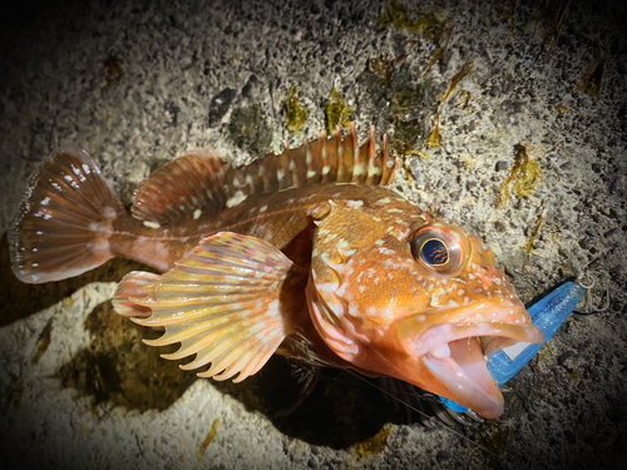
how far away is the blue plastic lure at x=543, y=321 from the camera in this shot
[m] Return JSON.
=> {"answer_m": 0.174}
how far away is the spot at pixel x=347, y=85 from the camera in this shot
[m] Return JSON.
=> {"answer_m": 0.227}
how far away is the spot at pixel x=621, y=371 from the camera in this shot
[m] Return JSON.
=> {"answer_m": 0.171}
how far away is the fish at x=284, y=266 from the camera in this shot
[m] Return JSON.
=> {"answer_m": 0.163}
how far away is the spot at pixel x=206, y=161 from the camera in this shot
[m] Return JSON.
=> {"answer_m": 0.217}
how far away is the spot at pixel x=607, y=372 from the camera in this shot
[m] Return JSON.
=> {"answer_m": 0.173}
